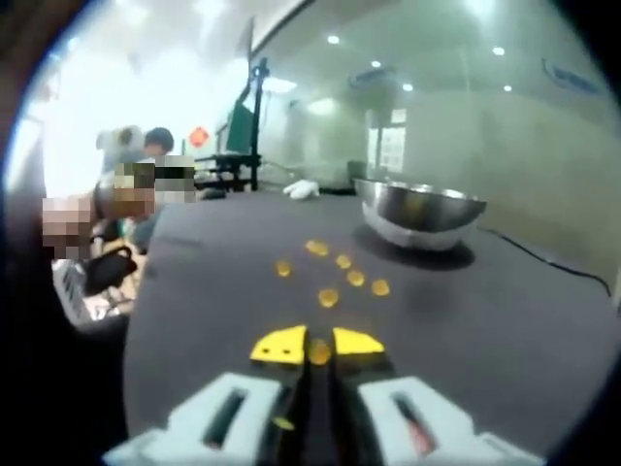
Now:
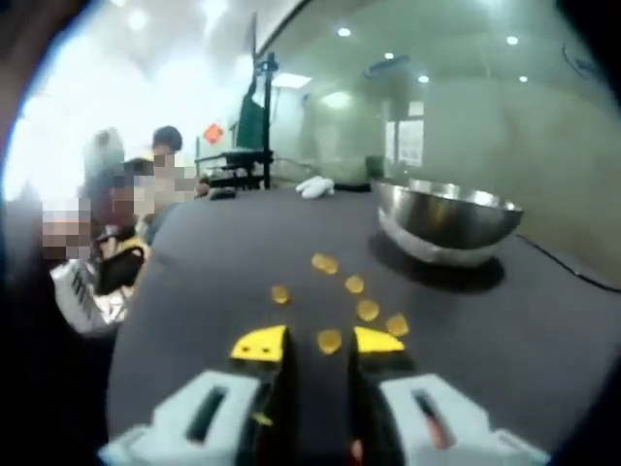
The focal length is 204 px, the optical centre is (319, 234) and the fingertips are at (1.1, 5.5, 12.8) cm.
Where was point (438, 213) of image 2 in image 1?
[412, 203]
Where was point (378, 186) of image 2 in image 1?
[362, 183]
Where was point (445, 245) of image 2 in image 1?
[417, 229]
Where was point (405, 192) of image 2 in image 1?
[384, 187]
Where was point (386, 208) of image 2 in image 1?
[369, 201]
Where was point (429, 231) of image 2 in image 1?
[404, 218]
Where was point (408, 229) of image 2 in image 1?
[386, 218]
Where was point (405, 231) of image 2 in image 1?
[383, 219]
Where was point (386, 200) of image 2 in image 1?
[369, 195]
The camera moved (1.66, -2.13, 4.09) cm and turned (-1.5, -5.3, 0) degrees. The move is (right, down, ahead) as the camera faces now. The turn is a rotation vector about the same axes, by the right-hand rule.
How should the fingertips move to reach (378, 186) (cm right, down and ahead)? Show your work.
In image 1: (362, 183)
Lens distortion: small
Without the rotation = (362, 183) rotated by (1.5, 5.3, 0) degrees = (383, 176)
Parallax in y = 176 - 186 = -10 px
Pixels from centre = 176 - 234 = -58 px
Depth = (focal length * move down - pixels from centre * move ahead) / parallax = (204 * (-2.13) - (-58) * 4.09) / (-10) = (-434.52 - (-237.22)) / (-10) = -197.3 / (-10) = 19.7 cm
Right of the camera: about 6.1 cm
Down from the camera: about -4.9 cm
From the fingertips = (right, down, depth) - fingertips = (6.1, -4.9, 19.7) - (1.1, 5.5, 12.8) = (5.0, -10.4, 6.9) cm
Would closing now pinch that exact spot? no
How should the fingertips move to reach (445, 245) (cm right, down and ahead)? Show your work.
In image 1: (417, 229)
Lens distortion: too large to triangulate
Estimated depth: about 15.9 cm
Right of the camera: about 11.4 cm
Down from the camera: about 0.9 cm
From the fingertips = (right, down, depth) - fingertips = (11.4, 0.9, 15.9) - (1.1, 5.5, 12.8) = (10.3, -4.6, 3.1) cm
Would closing now pinch that exact spot? no
